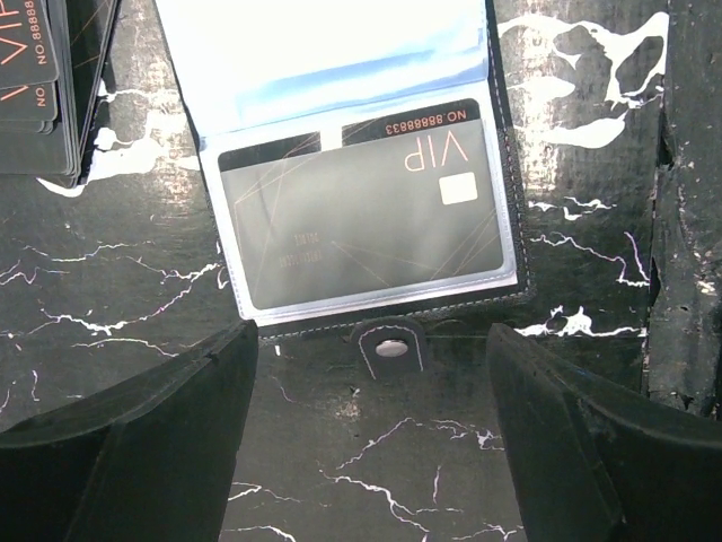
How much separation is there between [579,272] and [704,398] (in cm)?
7.2

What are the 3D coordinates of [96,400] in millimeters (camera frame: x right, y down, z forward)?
(-47, 23, 88)

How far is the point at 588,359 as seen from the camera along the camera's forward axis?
0.168 meters

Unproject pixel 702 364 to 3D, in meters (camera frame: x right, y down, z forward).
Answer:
(0.125, 0.034, 0.172)

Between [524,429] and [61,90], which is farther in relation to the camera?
[61,90]

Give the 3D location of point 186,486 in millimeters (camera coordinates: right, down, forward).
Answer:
(-34, 43, 97)

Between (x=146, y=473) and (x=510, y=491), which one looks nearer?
(x=146, y=473)

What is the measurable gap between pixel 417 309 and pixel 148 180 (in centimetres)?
10.6

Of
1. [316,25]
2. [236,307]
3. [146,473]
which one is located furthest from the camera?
[236,307]

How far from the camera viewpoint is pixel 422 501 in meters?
0.188

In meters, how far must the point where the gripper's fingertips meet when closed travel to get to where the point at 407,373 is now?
0.036

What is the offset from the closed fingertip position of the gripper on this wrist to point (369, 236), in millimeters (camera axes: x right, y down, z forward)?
(0, -30, 10)

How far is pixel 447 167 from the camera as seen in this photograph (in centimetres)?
15.2

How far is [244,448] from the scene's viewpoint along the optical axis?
0.631ft

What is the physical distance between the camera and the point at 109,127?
172mm

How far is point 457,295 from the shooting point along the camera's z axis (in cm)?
16.3

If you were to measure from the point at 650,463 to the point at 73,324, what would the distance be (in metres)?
0.197

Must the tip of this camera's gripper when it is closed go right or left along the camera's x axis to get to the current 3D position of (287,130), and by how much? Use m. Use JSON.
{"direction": "left", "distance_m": 0.026}

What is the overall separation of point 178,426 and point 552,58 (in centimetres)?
14.6

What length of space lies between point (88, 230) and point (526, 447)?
165 millimetres

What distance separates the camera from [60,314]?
0.624 ft

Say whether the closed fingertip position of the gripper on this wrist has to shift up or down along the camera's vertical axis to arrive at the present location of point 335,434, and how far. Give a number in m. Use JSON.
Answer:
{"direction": "down", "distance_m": 0.043}

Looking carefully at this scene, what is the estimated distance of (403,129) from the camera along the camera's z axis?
0.151 m

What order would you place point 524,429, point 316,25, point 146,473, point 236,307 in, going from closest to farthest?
point 146,473, point 524,429, point 316,25, point 236,307

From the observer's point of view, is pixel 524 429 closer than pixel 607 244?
Yes

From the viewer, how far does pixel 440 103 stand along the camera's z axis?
148 mm

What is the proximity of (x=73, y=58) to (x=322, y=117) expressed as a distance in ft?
0.292
